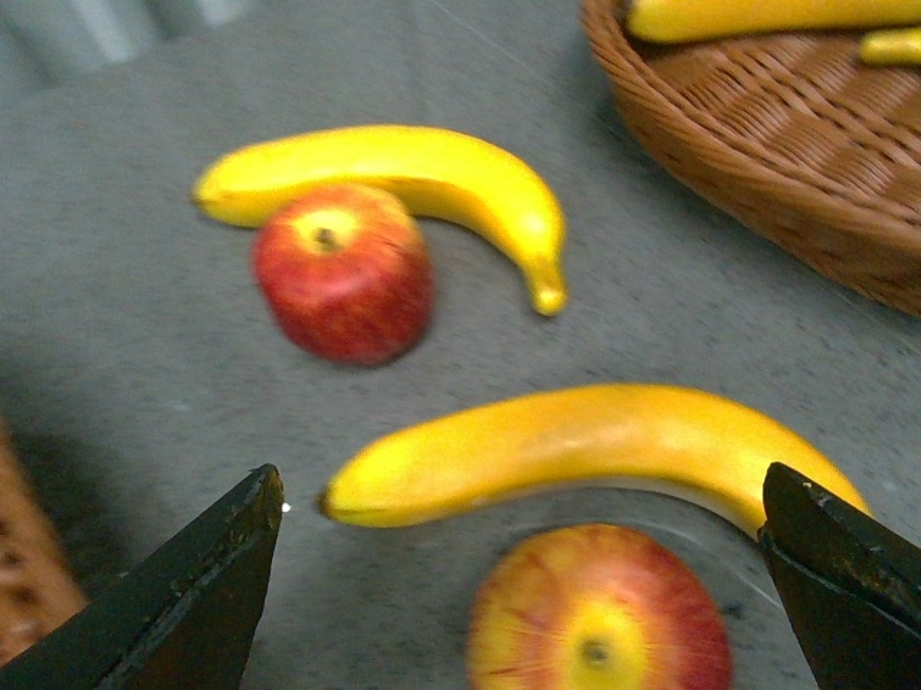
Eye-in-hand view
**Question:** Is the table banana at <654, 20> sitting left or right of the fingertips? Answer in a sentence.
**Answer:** Relative to the end effector, the table banana at <654, 20> falls on the right.

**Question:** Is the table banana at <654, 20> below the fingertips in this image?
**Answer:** No.

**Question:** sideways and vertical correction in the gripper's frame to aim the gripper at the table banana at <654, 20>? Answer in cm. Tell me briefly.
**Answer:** Move the gripper 9.9 centimeters right and 7.1 centimeters up.

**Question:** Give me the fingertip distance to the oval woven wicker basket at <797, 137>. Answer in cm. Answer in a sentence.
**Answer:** Distance from the claw tips to the oval woven wicker basket at <797, 137> is estimated at 29.3 centimeters.

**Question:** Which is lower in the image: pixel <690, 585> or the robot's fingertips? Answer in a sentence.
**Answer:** In the image, pixel <690, 585> appears lower than the robot's fingertips.

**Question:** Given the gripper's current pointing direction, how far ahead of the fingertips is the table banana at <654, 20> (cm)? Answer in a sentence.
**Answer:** The forward distance from the fingertips along the approach axis to the table banana at <654, 20> is 28.6 centimeters.

